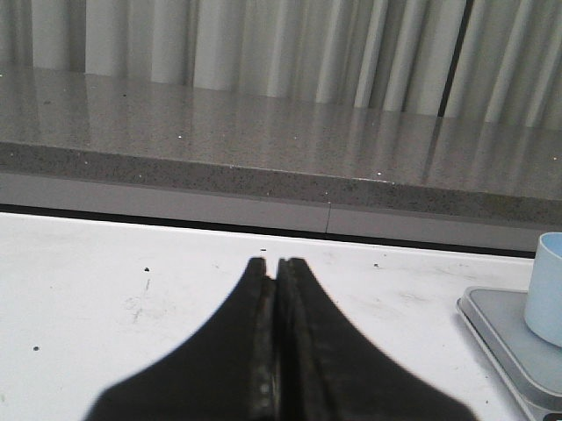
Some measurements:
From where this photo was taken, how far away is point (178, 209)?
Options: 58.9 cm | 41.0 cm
58.9 cm
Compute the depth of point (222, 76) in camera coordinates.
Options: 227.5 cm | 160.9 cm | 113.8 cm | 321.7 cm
113.8 cm
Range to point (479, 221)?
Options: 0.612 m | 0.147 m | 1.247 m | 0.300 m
0.612 m
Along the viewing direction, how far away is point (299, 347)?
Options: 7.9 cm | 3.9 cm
7.9 cm
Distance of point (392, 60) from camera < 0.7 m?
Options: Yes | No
No
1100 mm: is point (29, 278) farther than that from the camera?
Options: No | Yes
No
